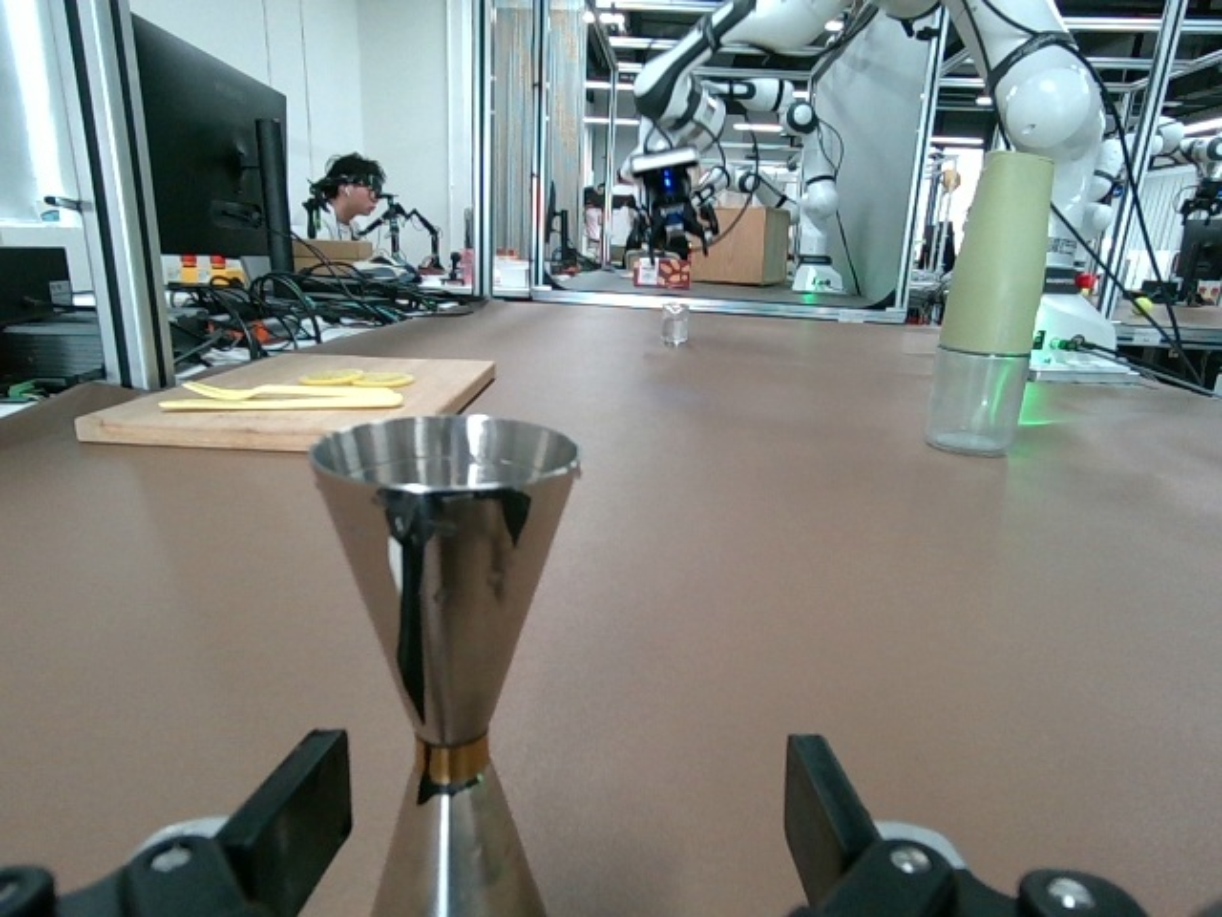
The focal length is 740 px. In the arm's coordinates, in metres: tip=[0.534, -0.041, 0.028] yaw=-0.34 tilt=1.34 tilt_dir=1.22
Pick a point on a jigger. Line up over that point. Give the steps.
Jigger: at (447, 505)
Spot straight below the gripper: (570, 890)
Error right in the image ≈ -0.015 m
Error up in the image ≈ -0.044 m (as if seen from straight overhead; perspective puts the point's pixel above the landing spot)
Image right, in the arm's axes = (cos(yaw), sin(yaw)) = (cos(-0.34), sin(-0.34)) = (0.943, -0.333)
Image up, in the arm's axes = (-sin(yaw), cos(yaw)) = (0.333, 0.943)
Move = error right × image right + error up × image up = -0.015 × (0.943, -0.333) + (-0.044) × (0.333, 0.943) = (-0.029, -0.036) m
Target = tip + move = (0.534, -0.041) + (-0.029, -0.036) = (0.505, -0.077) m
Length of the move = √((-0.029)² + (-0.036)²) = 0.046 m
Lined up to begin with (within 0.02 m)? 0.046 ≥ 0.02, so no
